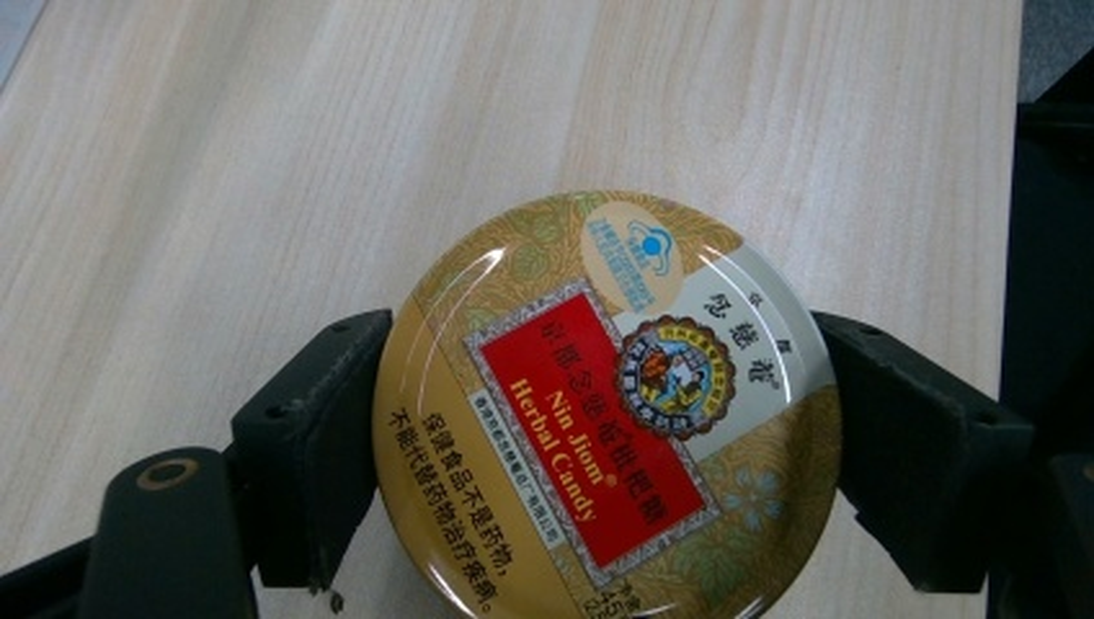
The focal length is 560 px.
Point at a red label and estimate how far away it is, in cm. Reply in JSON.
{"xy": [628, 493], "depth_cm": 7.5}
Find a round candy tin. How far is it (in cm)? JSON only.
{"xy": [605, 421], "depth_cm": 7.6}
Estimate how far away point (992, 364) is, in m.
0.125
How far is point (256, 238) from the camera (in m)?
0.120
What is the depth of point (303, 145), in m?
0.125
